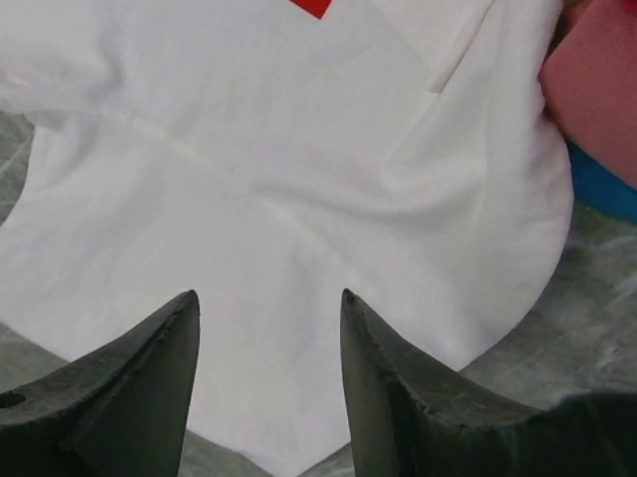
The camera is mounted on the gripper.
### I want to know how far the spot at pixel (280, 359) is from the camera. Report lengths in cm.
25.3

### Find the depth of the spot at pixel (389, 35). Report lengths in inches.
8.2

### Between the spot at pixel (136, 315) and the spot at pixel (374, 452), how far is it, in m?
0.215

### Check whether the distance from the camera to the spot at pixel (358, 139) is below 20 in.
yes

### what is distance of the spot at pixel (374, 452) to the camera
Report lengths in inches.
3.5

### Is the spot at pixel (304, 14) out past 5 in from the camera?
yes

